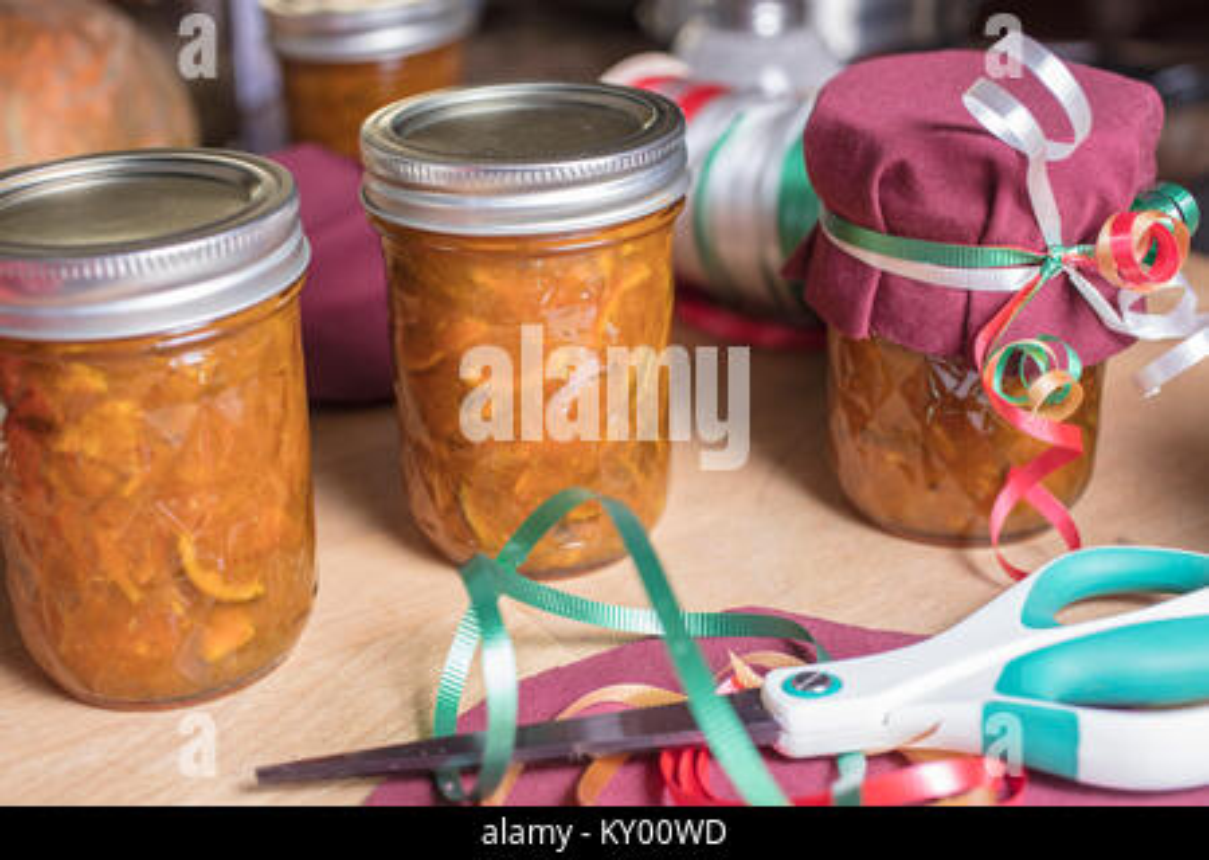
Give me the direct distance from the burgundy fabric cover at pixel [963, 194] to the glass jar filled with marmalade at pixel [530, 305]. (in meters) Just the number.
0.10

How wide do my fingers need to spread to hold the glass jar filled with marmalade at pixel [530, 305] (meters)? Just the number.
0.06

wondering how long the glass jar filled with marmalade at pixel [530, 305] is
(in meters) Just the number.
0.11

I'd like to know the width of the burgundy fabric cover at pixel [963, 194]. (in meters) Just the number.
0.09

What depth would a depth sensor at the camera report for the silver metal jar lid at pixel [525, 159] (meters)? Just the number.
0.48

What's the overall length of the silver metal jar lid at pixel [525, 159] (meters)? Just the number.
0.07

